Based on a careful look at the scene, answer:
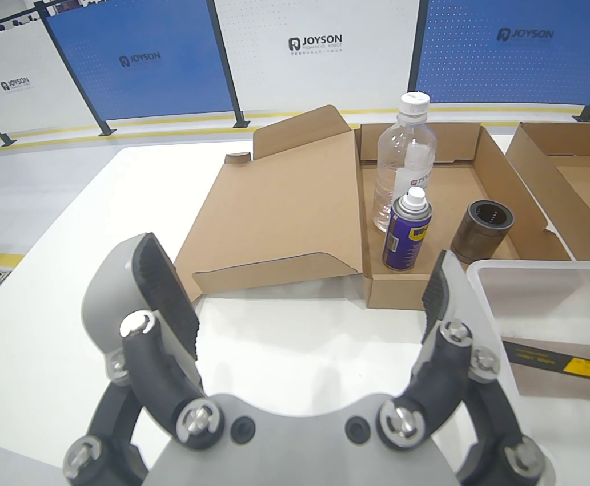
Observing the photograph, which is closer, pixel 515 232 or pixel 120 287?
pixel 120 287

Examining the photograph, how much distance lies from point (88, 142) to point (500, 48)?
371.8cm

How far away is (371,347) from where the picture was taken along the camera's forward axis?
0.300 m

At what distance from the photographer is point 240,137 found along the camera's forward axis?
2.367 m

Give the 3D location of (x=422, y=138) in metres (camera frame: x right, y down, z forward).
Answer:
(0.140, -0.114, 0.292)

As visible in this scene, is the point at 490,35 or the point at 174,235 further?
the point at 490,35

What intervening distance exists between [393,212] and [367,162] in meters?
0.243

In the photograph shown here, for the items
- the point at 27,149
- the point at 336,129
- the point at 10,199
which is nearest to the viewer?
the point at 336,129

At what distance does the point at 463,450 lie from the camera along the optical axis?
0.742ft

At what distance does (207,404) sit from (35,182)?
3.227m

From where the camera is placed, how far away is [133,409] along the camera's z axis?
0.082m

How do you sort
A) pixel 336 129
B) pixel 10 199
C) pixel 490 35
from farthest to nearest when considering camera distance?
1. pixel 10 199
2. pixel 490 35
3. pixel 336 129

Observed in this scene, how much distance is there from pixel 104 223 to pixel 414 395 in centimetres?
57.3

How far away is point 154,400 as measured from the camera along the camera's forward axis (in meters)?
0.070

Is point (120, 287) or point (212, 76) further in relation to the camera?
point (212, 76)

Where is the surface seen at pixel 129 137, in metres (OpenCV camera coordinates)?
(-1.627, -1.036, 2.639)

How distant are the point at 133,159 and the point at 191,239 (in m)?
0.350

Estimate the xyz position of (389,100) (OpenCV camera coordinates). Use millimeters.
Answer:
(795, -1202, 2238)

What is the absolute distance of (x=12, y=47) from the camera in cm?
231.1

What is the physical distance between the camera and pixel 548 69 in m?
1.839

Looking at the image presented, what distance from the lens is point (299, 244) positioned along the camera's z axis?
34.4cm

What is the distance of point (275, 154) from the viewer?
1.727ft

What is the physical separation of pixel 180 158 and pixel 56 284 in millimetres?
340
